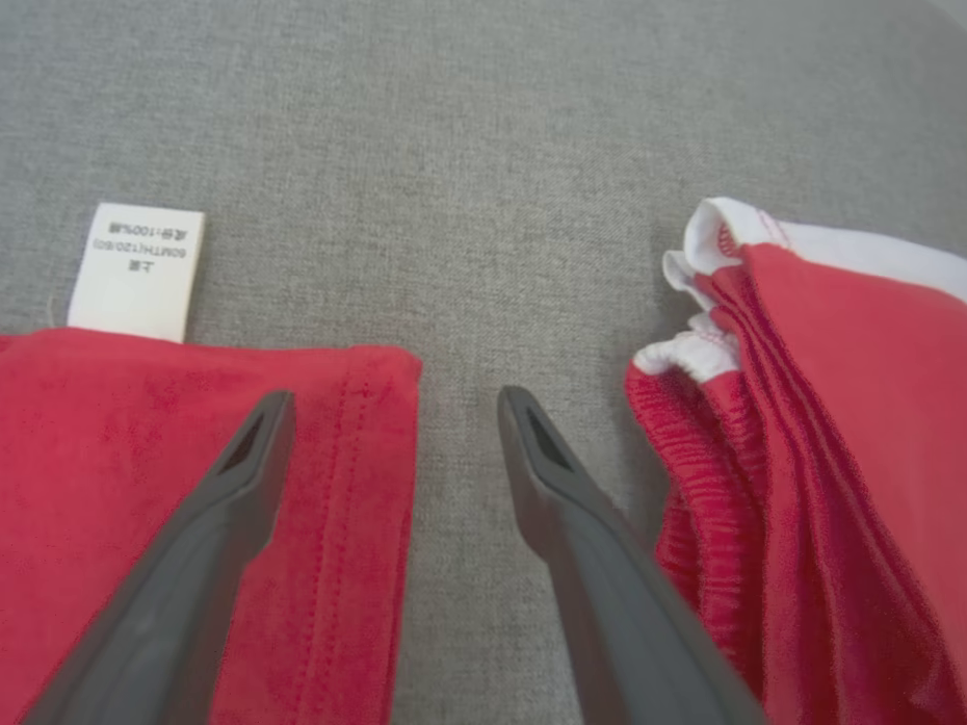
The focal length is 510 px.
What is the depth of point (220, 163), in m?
0.139
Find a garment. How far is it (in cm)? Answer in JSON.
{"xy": [854, 404], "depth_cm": 10.0}
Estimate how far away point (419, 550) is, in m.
0.122
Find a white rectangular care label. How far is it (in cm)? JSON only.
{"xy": [142, 248], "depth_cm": 12.6}
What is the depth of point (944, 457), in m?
0.105
